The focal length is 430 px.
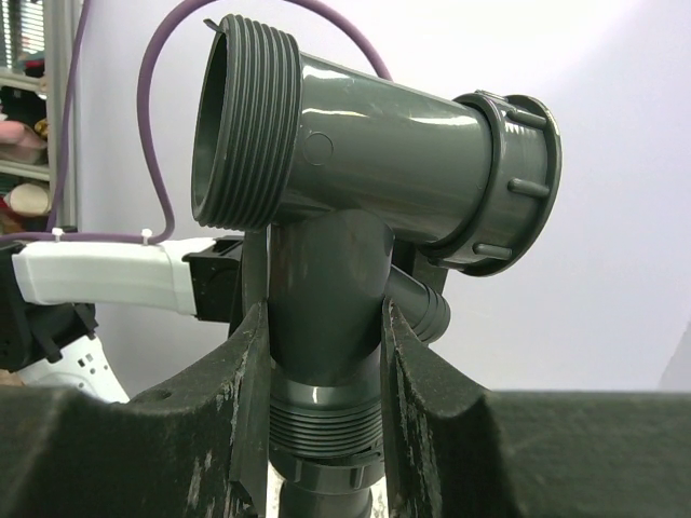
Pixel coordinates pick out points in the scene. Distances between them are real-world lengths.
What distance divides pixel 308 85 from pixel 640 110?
68.8cm

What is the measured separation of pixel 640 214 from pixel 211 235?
2.208 ft

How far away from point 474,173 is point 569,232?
631 millimetres

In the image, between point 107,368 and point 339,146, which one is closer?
point 339,146

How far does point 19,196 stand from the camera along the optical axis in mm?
2047

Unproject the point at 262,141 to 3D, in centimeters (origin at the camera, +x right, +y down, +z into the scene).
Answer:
(-2.0, -2.8, 10.1)

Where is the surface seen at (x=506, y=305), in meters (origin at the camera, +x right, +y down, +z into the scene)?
(0.268, 0.076, 0.715)

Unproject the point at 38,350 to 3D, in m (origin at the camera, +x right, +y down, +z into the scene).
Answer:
(-0.299, 0.086, 0.404)

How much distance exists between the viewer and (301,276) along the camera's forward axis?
12.2 cm

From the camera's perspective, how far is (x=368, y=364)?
13.4 cm

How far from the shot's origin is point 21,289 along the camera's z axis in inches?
15.08

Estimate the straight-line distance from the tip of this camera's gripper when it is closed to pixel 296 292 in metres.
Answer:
0.029

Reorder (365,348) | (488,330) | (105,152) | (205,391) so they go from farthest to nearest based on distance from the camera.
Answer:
(488,330) > (105,152) > (365,348) > (205,391)

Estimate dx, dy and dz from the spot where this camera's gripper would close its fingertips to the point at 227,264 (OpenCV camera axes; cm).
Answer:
(-8.8, -1.7, 18.2)

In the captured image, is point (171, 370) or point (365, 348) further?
point (171, 370)

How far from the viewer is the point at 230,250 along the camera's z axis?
0.351 m

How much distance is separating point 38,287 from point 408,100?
40.6 centimetres

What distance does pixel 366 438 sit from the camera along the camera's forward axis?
13.3 centimetres

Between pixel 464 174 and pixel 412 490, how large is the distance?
8.6 centimetres

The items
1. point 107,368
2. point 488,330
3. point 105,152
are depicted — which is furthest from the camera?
point 488,330

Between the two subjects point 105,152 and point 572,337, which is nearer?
point 105,152

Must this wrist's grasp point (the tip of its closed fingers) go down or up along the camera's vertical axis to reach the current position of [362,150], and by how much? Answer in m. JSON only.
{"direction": "up", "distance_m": 0.049}

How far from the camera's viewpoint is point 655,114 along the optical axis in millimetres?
612

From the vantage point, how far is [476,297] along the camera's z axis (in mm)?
709

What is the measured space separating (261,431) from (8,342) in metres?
0.416

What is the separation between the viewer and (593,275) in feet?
2.288

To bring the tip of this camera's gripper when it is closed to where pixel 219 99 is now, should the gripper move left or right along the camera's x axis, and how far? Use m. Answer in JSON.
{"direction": "left", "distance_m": 0.035}
